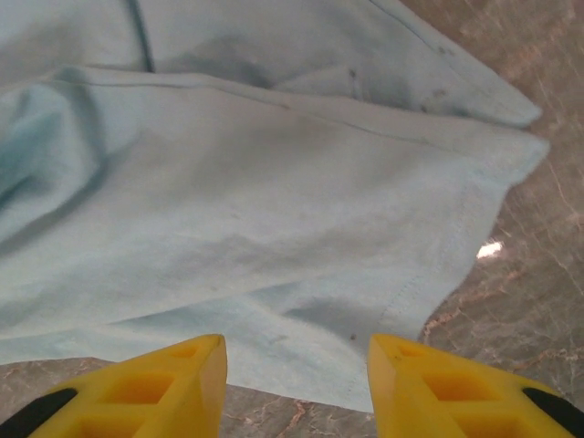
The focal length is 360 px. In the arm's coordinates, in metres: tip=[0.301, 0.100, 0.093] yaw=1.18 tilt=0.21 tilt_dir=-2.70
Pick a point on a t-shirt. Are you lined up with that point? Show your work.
T-shirt: pixel (274, 228)
Where the gripper would land: (318, 259)
Gap right in the image ~ -0.018 m
Gap up in the image ~ 0.013 m
Image right, in the arm's axes = (cos(yaw), sin(yaw)) = (cos(1.18), sin(1.18)) = (0.381, 0.925)
Image up, in the arm's axes = (-sin(yaw), cos(yaw)) = (-0.925, 0.381)
Move = gap right * image right + gap up * image up = -0.018 * (0.381, 0.925) + 0.013 * (-0.925, 0.381) = (-0.019, -0.012) m
Target = tip + move = (0.301, 0.100) + (-0.019, -0.012) = (0.282, 0.088) m
Distance to move = sqrt((-0.019)**2 + (-0.012)**2) = 0.022 m
Lined up (within 0.02 m)? 0.022 >= 0.02, so no
